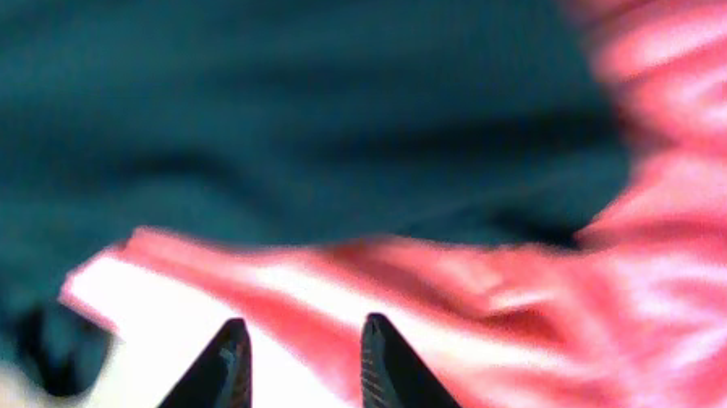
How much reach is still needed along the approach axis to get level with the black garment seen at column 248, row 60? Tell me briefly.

158 millimetres or so.

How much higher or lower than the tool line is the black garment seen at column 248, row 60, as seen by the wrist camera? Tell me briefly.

Move 16 millimetres up.

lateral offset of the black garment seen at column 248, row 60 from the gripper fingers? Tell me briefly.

Maybe 25 millimetres left.

